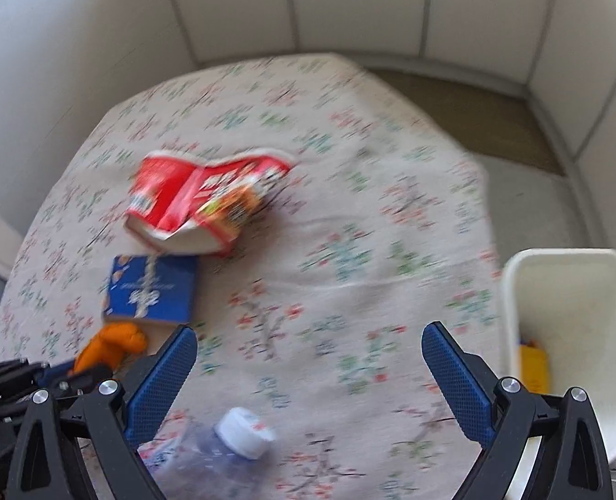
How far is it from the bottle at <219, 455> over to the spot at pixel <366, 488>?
Close to 98 mm.
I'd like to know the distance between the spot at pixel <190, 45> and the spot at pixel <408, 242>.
Somewhere around 1034 mm.
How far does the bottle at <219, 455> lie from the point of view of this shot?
145 mm from the camera.
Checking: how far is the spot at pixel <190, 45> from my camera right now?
Approximately 748 mm.
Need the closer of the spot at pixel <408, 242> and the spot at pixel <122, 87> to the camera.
The spot at pixel <408, 242> is in front.
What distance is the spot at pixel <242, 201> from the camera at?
I'd estimate 180 mm.
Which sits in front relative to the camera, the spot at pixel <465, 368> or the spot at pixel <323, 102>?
That would be the spot at pixel <465, 368>.
